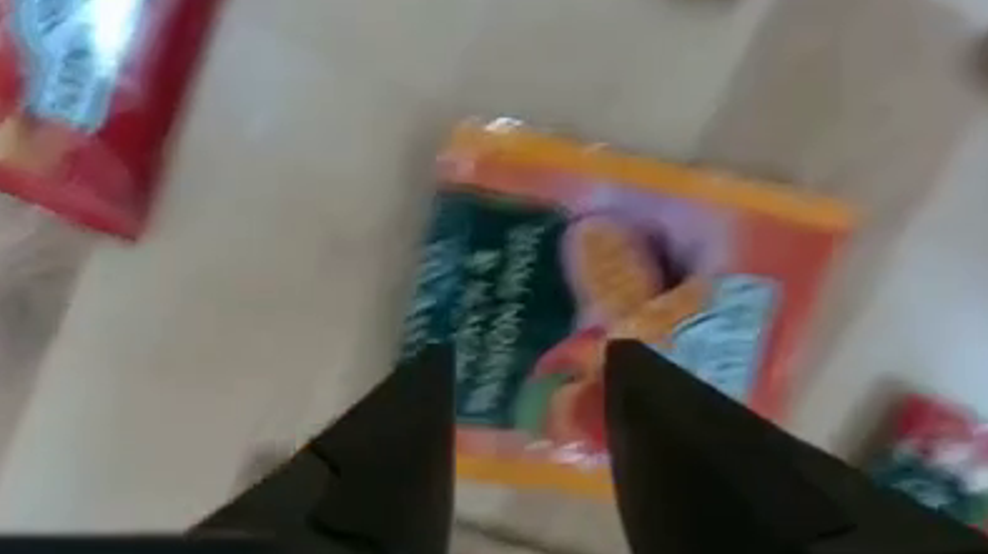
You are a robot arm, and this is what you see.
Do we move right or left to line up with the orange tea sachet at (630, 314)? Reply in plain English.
Going by the photo, right.
